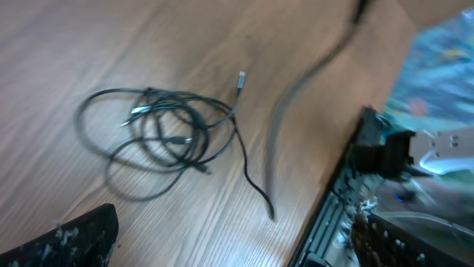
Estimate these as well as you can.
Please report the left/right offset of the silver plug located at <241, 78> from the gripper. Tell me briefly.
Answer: It comes to 6 millimetres right.
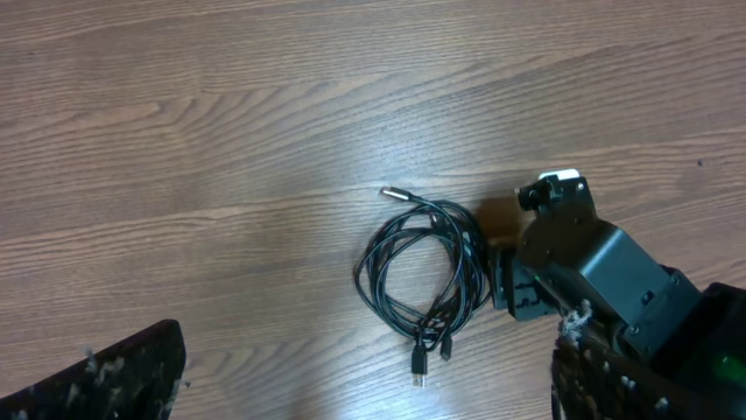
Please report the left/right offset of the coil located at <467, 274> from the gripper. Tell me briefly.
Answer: It comes to 107 millimetres right.
